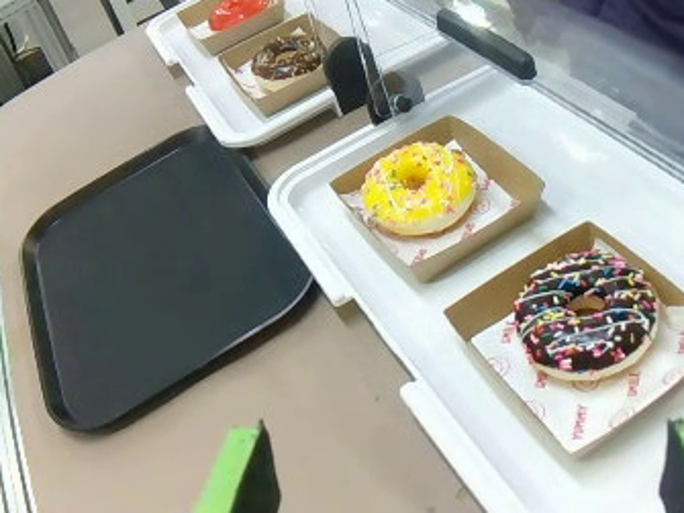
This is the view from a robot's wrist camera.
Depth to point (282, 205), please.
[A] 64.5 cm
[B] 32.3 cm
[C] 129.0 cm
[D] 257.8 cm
[A] 64.5 cm
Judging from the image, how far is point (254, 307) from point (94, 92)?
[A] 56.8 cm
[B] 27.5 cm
[A] 56.8 cm
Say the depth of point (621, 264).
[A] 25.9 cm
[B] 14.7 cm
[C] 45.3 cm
[C] 45.3 cm
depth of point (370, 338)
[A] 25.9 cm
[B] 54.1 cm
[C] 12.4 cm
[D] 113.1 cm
[B] 54.1 cm
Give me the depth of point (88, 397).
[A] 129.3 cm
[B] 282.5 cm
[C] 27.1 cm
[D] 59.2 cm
[D] 59.2 cm
